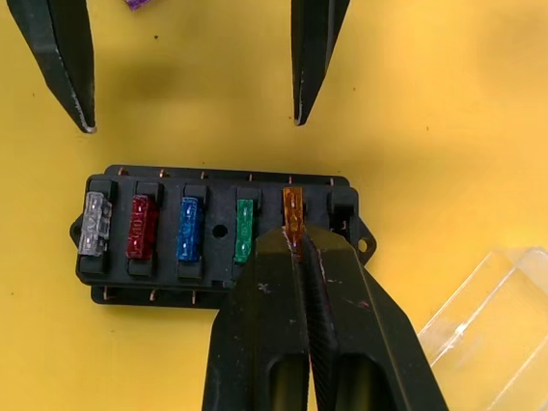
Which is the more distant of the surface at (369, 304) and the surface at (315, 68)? The surface at (315, 68).
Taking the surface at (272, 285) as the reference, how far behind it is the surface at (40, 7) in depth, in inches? Around 1.2 inches.
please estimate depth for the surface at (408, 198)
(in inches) Around 5.8 inches.
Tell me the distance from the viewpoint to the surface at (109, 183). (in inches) Around 4.5 inches.
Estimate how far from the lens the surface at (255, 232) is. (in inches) Around 4.8 inches.
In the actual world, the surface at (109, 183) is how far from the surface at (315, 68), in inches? Around 2.8 inches.
